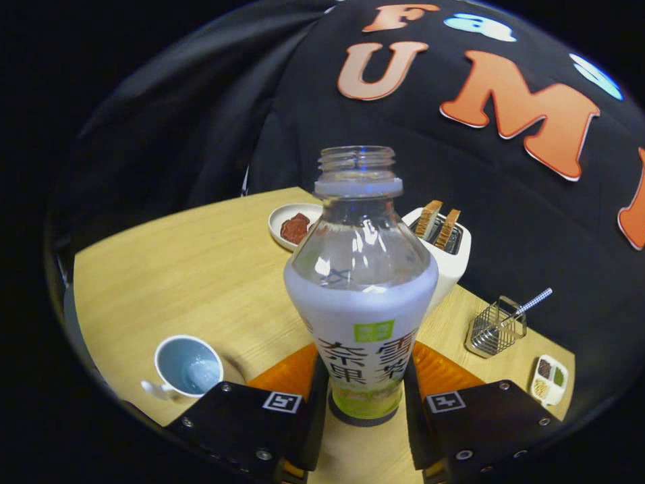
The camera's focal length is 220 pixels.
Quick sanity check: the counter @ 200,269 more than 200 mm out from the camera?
Yes
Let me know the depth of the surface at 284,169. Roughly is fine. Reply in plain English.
837 mm or so.
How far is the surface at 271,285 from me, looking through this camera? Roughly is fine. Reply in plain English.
386 mm from the camera.
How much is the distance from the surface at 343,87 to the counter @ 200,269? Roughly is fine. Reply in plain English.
It's about 688 mm.
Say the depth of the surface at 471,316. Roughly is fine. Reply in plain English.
I'd estimate 340 mm.
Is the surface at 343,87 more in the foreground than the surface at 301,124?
Yes
